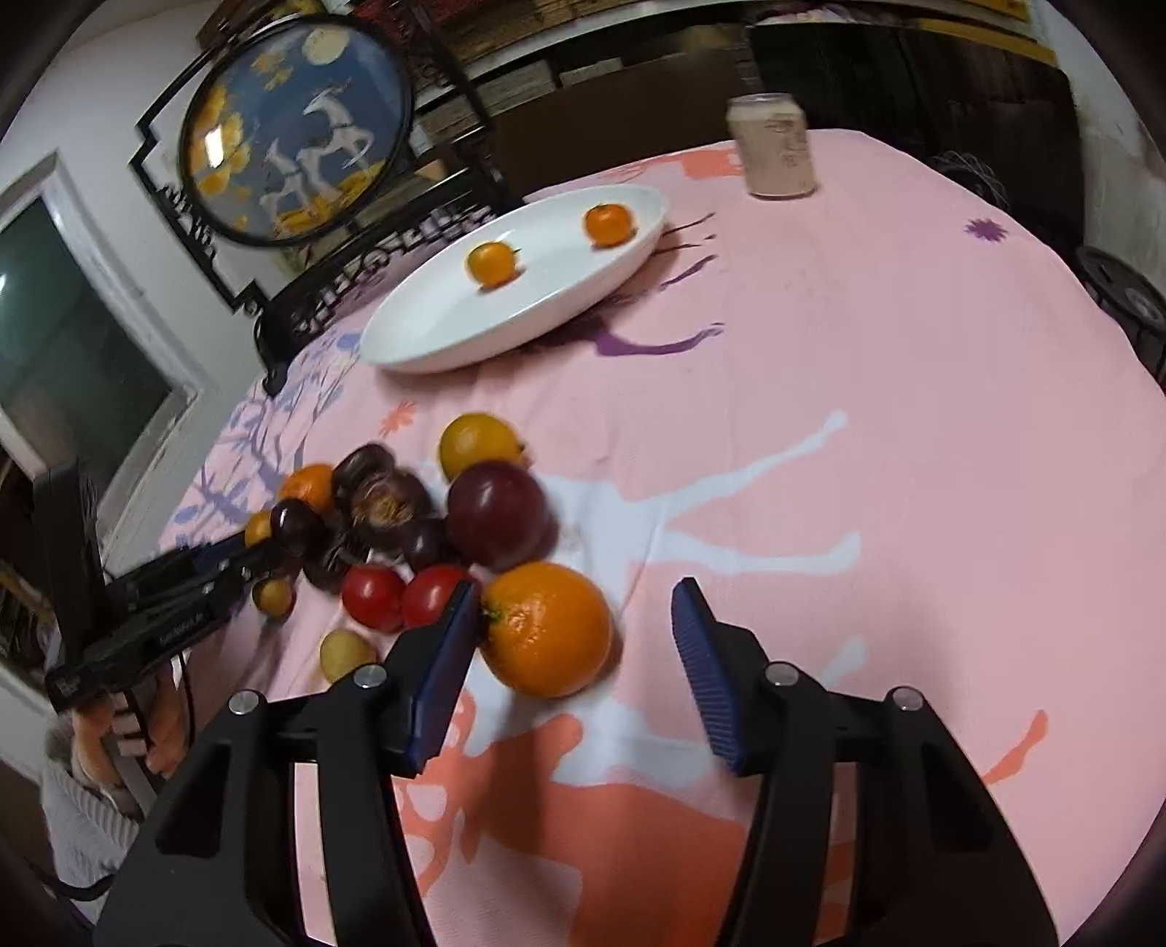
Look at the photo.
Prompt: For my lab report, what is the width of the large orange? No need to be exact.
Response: I'd say 4 cm.

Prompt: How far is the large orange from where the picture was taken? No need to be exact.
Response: It's roughly 11 cm from the lens.

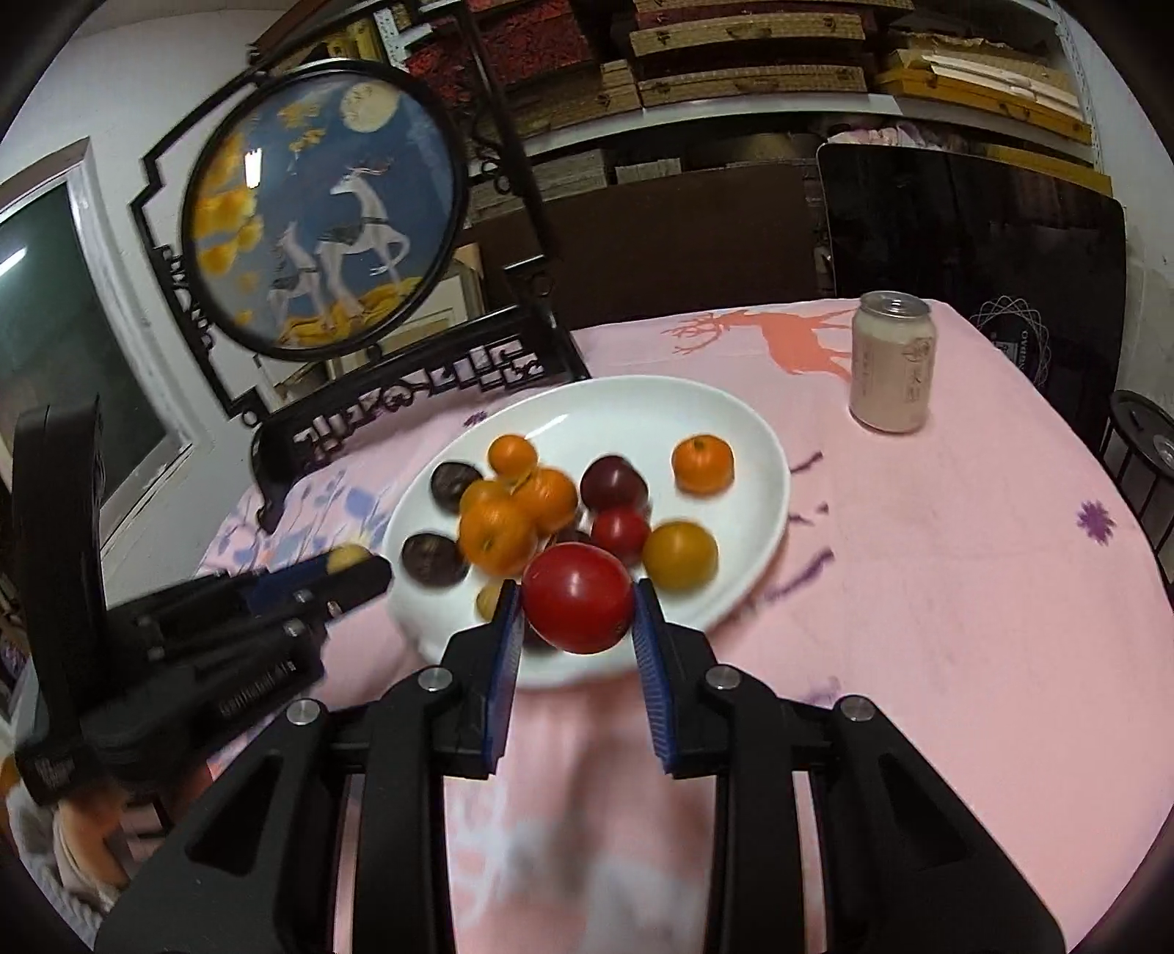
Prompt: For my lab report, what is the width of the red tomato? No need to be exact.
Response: I'd say 3 cm.

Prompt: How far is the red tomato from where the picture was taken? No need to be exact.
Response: It's roughly 11 cm from the lens.

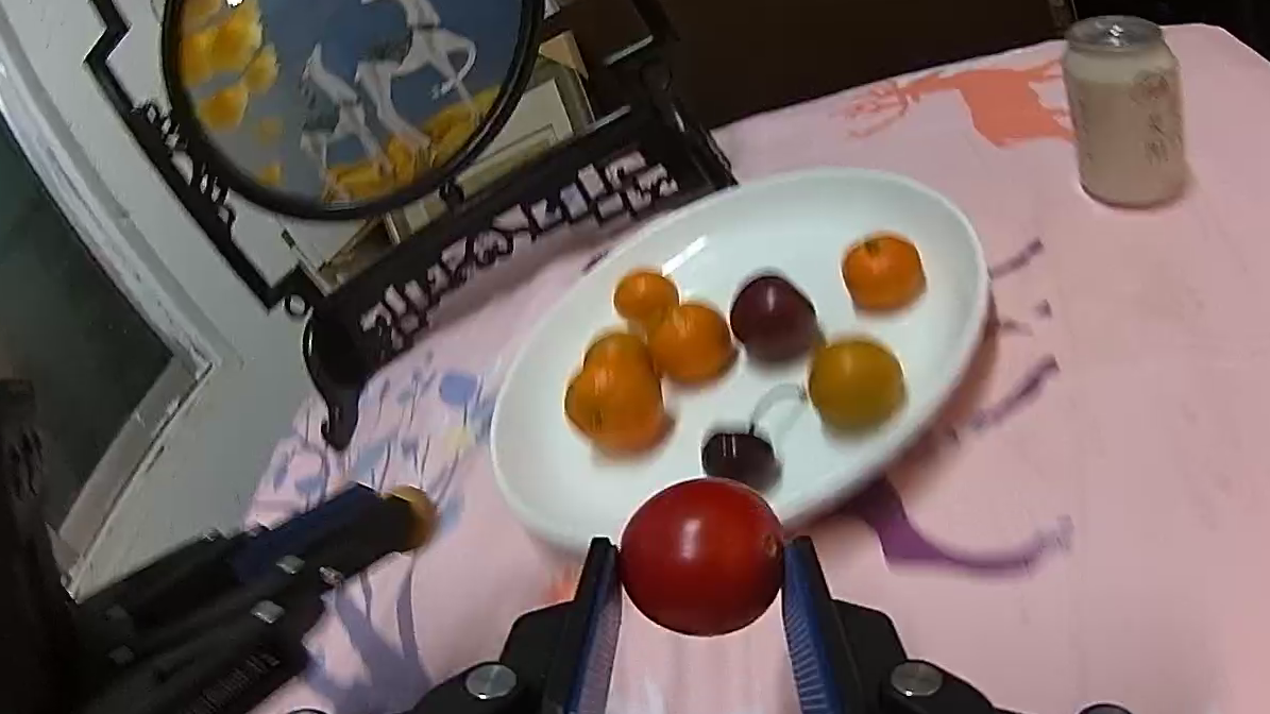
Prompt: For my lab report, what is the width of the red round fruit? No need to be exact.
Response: I'd say 3 cm.

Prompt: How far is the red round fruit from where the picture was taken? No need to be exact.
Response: It's roughly 12 cm from the lens.

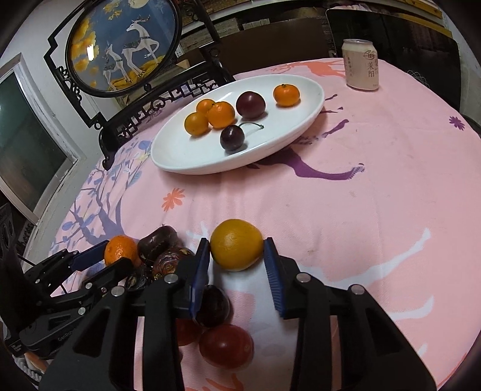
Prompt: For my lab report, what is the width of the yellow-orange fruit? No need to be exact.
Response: I'd say 4 cm.

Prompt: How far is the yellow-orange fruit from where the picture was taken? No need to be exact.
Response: It's roughly 11 cm from the lens.

